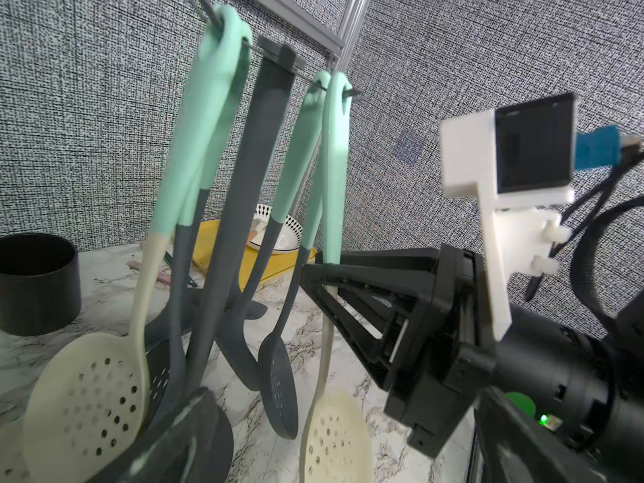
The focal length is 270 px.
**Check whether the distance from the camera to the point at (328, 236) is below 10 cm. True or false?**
false

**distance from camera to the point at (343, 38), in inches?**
~26 in

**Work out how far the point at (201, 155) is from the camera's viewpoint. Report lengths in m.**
~0.13 m

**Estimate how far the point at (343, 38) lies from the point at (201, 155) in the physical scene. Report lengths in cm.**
~68 cm

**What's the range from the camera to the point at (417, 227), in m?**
~0.66 m

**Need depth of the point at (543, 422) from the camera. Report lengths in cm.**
~11 cm

